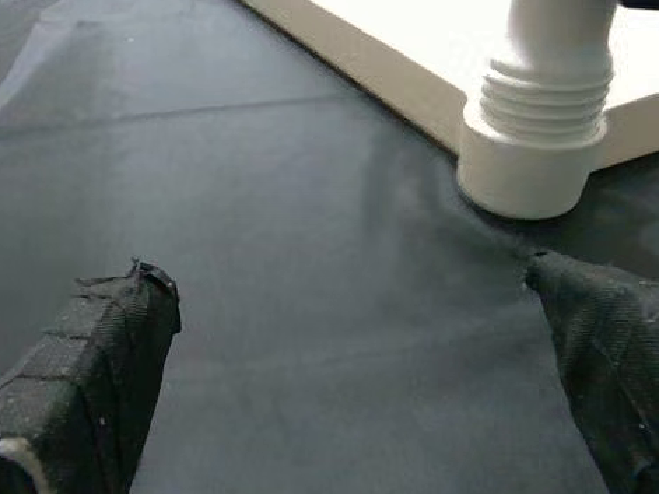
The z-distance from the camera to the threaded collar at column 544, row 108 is 20.6 cm.
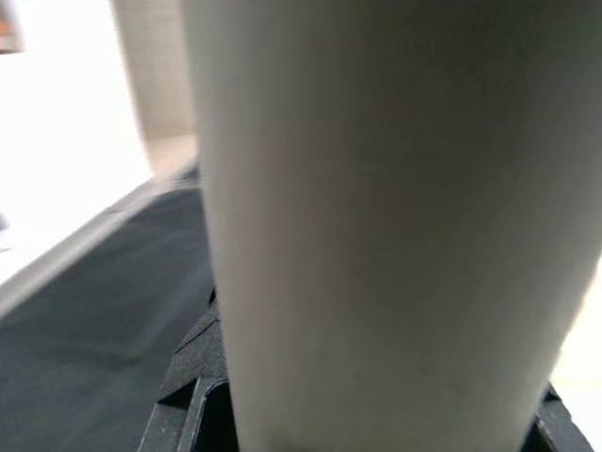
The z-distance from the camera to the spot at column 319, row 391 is 5.6 cm.
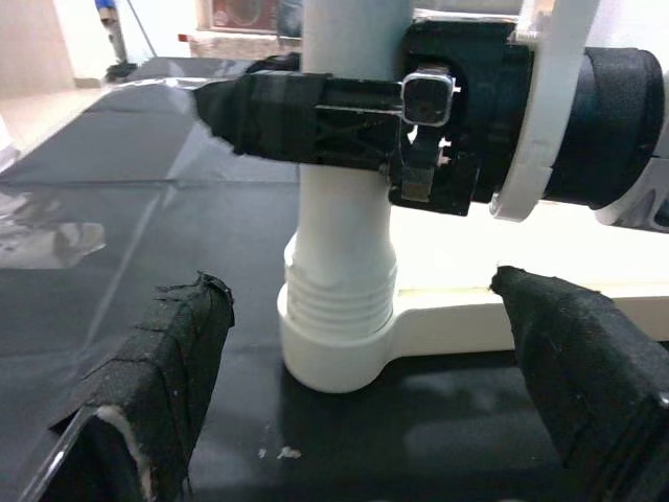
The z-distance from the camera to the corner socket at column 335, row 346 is 17.8 cm.
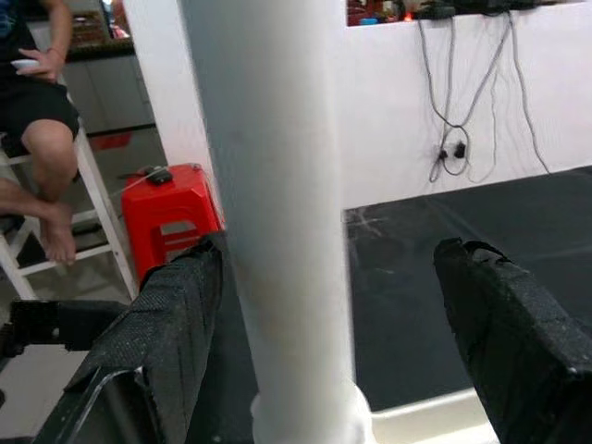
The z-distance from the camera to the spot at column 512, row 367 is 6.9 cm.
